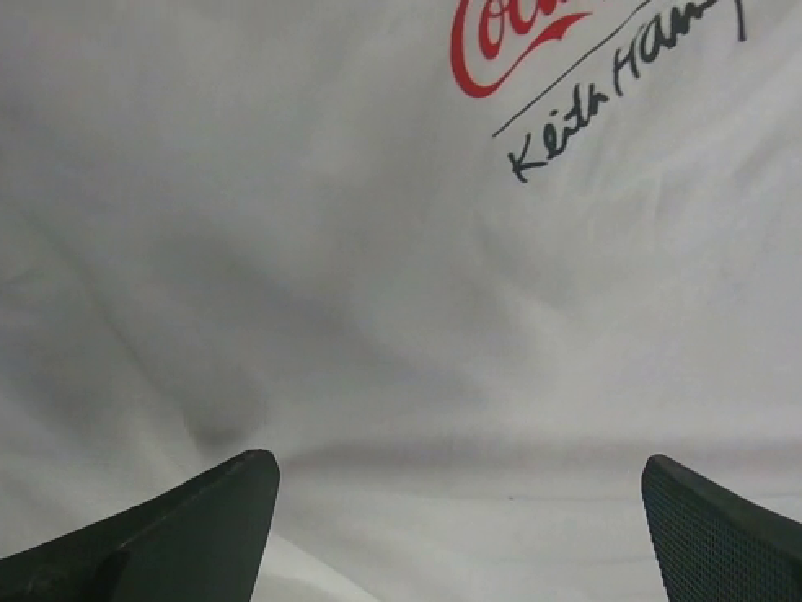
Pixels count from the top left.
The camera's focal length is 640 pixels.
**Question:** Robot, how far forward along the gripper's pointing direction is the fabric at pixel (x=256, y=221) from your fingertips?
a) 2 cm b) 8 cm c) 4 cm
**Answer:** c

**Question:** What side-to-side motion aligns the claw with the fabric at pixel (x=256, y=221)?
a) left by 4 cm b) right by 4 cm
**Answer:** a

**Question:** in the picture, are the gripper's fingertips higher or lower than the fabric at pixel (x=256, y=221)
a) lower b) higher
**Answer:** a

